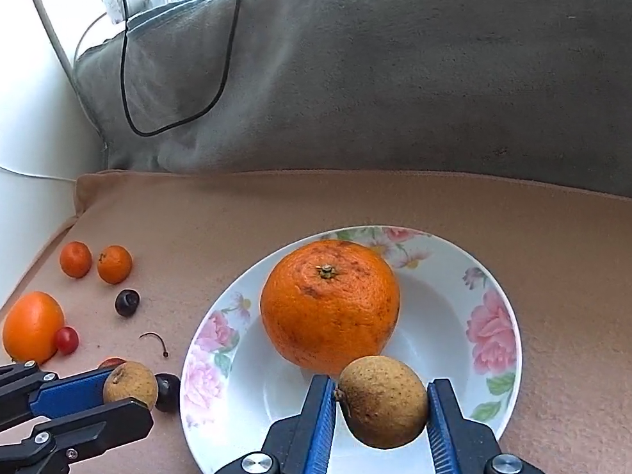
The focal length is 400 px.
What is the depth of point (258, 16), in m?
0.230
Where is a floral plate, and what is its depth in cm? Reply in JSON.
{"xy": [456, 328], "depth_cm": 20.3}
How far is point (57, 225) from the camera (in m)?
0.421
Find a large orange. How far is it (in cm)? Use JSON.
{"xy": [328, 299], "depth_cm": 18.0}
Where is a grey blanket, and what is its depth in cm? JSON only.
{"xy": [606, 68], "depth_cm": 17.4}
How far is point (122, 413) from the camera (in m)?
0.128
